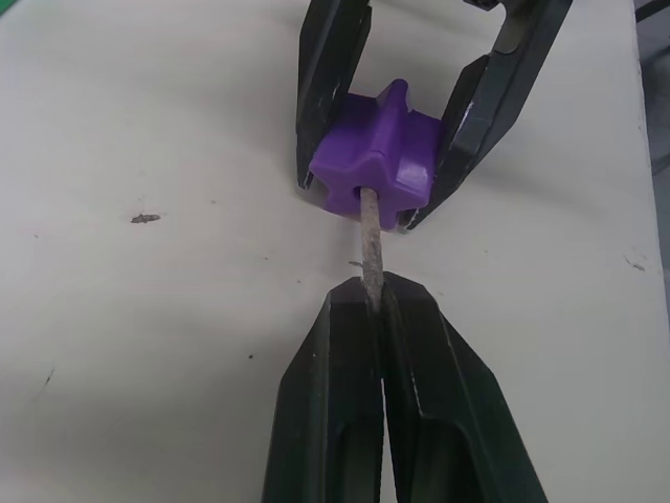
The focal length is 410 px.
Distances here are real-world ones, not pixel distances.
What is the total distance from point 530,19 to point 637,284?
0.307ft

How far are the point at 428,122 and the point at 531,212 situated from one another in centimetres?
5.1

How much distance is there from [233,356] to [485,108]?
0.296 ft

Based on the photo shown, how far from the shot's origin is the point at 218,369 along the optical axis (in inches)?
4.00

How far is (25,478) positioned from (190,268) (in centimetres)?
5.7

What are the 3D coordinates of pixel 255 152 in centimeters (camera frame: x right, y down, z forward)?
(-2.6, -3.2, 13.3)

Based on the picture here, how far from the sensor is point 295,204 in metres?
0.127

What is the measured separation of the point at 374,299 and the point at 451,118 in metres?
0.057

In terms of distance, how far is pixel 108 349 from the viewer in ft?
0.330

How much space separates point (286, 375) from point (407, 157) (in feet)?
0.229

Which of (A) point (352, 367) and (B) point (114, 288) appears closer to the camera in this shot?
(A) point (352, 367)

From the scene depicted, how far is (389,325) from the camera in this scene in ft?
0.244

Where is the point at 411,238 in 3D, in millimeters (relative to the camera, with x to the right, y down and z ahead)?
(24, -4, 131)

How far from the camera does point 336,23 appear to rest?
10.2 centimetres

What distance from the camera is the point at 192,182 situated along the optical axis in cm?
12.5

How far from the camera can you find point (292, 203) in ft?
0.418

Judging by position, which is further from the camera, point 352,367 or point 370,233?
point 370,233

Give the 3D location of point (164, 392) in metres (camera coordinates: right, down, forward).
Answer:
(-0.041, 0.034, 0.097)

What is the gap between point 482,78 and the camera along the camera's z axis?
103mm

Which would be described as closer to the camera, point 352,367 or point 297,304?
point 352,367

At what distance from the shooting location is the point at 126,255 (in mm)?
112
